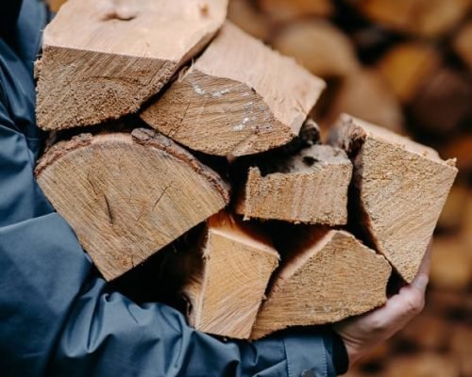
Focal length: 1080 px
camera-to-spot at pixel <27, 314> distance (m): 0.77
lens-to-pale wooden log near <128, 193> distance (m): 0.80
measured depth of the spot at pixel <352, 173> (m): 0.84
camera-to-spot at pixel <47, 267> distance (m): 0.77
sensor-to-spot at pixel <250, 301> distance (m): 0.82
